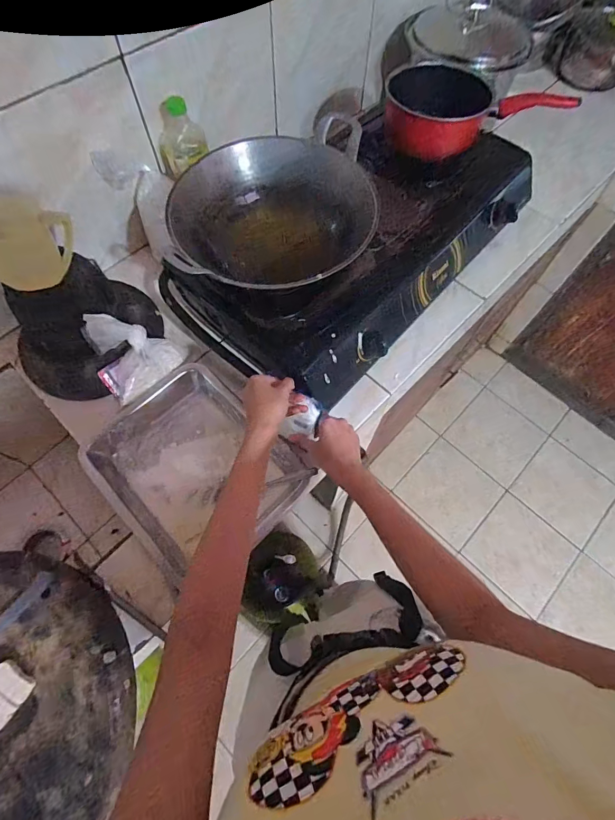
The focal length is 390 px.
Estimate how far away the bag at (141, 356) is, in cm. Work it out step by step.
Edge pixels: (97, 350), (188, 350)
True span ≈ 14.2 cm
Apparent span = 188 - 97 = 91 px
Distance = focal length * true span / apparent span = 390 * 14.2 / 91 = 60.9 cm
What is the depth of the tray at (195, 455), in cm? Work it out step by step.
Edge pixels: (145, 549), (288, 443)
True span ≈ 28.1 cm
Apparent span = sqrt((288 - 145)^2 + (549 - 443)^2) = 178 px
Distance = focal length * true span / apparent span = 390 * 28.1 / 178 = 61.6 cm
